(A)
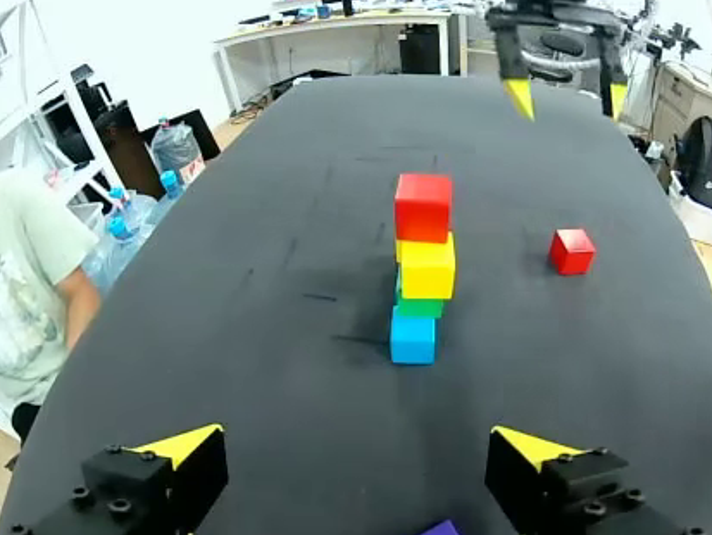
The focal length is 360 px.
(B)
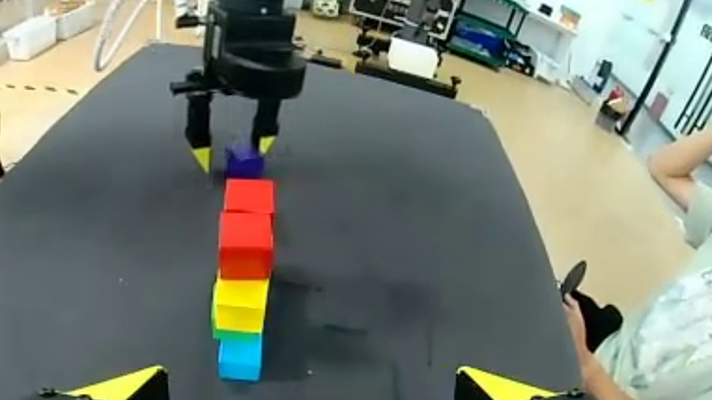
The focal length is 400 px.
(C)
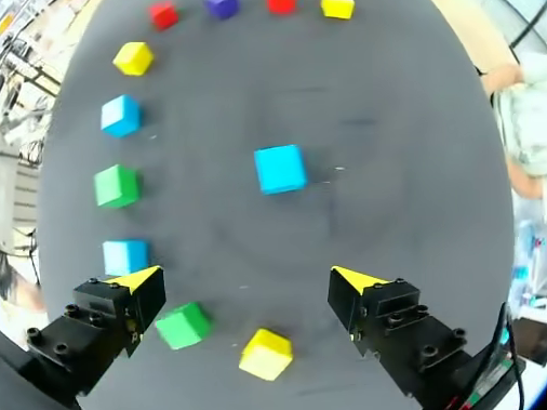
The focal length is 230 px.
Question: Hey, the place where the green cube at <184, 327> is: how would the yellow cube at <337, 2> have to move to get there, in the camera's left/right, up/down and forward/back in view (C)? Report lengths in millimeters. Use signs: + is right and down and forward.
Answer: (-154, 330, -39)

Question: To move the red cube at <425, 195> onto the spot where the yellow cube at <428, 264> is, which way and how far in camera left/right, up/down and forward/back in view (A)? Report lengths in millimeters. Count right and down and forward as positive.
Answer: (3, 38, 9)

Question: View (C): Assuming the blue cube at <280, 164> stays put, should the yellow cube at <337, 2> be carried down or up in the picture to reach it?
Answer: down

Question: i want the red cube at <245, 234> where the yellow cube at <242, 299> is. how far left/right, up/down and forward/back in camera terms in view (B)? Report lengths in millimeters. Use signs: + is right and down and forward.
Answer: (-4, 38, 4)

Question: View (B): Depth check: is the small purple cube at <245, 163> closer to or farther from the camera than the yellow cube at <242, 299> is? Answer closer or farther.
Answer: farther

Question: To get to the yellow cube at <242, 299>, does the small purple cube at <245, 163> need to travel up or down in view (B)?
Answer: down

